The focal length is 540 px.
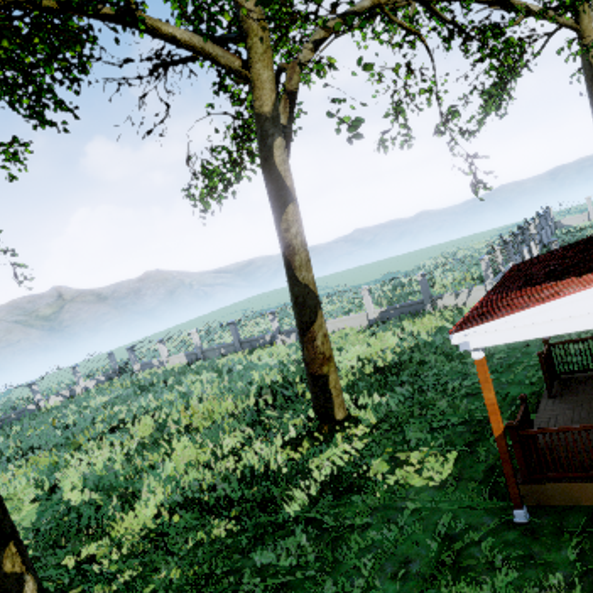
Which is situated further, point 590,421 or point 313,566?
point 590,421

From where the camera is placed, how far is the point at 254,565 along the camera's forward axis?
9.08m

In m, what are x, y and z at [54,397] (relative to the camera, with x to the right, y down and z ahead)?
(-16.18, 6.99, 36.63)

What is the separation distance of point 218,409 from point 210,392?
4.36 meters

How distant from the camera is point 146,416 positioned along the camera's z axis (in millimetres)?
21790

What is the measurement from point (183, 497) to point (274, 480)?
2.80 m

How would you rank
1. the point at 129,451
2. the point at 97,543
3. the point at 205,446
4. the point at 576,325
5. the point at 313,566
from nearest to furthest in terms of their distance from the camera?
1. the point at 576,325
2. the point at 313,566
3. the point at 97,543
4. the point at 205,446
5. the point at 129,451

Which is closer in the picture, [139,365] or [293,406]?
[293,406]

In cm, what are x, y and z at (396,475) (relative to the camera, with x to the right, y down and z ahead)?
(208, 375, 1088)

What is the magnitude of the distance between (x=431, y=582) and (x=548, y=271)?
567 centimetres

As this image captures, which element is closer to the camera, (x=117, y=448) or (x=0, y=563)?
(x=0, y=563)

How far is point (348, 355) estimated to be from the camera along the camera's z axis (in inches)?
902

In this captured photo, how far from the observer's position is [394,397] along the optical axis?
52.6 feet

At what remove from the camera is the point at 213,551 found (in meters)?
10.1

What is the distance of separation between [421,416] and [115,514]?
807 centimetres

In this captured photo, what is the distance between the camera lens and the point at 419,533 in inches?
338

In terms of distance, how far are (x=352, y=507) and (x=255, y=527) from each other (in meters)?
1.99

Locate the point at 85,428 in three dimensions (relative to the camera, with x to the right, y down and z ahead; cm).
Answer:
(-940, 600, 2418)

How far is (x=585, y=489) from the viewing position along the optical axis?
7.91 metres

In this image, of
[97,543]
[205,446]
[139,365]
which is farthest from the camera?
[139,365]

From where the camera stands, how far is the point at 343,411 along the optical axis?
14927 mm

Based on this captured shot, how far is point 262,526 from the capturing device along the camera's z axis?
10.5m

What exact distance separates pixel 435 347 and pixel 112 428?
44.4 ft
